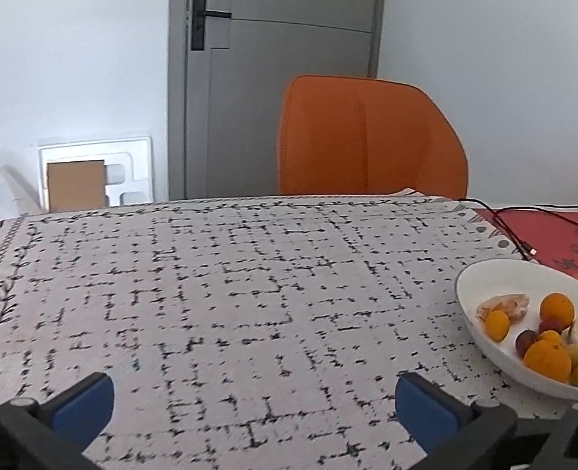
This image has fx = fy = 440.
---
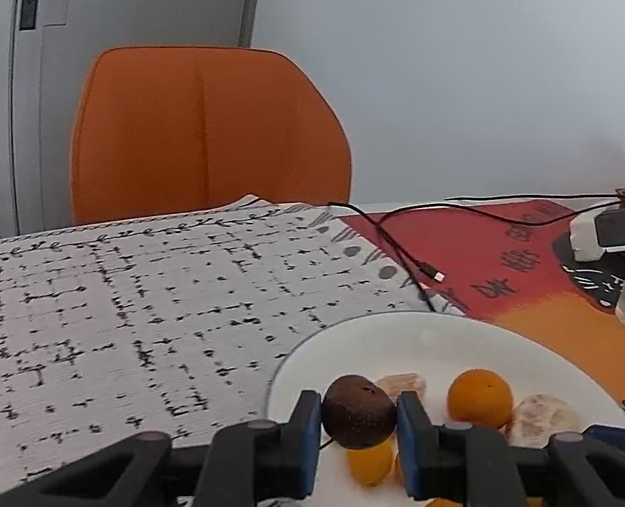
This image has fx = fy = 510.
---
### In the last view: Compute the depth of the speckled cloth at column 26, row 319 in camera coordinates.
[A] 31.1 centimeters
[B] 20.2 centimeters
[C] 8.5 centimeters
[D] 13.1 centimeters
A

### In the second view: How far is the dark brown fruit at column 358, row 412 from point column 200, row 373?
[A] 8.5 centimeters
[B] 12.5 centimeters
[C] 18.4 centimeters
C

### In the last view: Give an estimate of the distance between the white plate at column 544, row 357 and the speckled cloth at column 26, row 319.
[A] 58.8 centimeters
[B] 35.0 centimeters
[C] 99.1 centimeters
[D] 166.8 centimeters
B

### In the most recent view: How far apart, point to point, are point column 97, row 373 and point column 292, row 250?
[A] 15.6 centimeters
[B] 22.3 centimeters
B

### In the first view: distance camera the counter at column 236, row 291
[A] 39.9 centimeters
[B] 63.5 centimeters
A

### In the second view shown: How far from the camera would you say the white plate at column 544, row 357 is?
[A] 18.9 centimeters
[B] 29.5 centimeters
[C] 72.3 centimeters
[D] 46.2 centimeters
B

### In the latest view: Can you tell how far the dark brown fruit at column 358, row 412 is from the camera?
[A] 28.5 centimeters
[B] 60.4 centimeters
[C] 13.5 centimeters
C

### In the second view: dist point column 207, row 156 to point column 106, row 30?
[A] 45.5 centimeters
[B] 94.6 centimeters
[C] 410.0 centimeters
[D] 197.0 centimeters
B

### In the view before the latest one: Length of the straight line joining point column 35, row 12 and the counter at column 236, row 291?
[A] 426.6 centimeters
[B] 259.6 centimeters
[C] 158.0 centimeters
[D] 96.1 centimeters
C

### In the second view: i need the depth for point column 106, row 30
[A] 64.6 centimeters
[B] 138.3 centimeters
B

